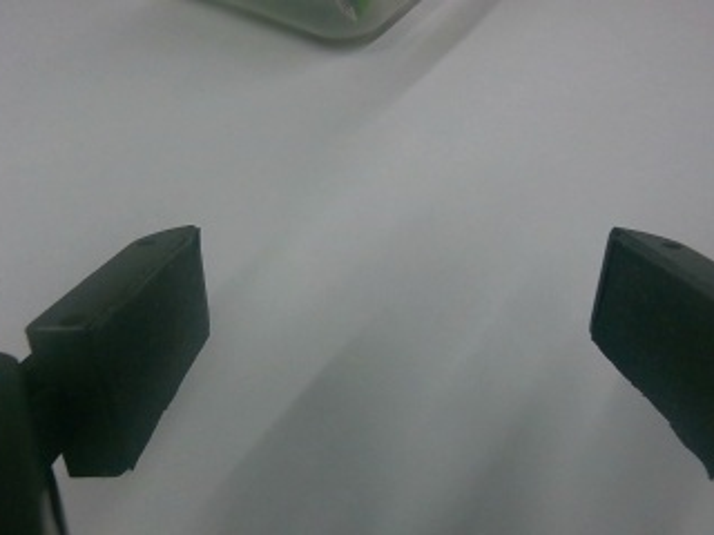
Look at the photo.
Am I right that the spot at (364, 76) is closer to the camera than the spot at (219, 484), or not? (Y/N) N.
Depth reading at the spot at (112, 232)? ~158 millimetres.
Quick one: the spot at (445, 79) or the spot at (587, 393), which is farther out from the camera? The spot at (445, 79).
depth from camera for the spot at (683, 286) ~76 millimetres.
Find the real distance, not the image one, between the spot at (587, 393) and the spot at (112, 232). ~148 millimetres.
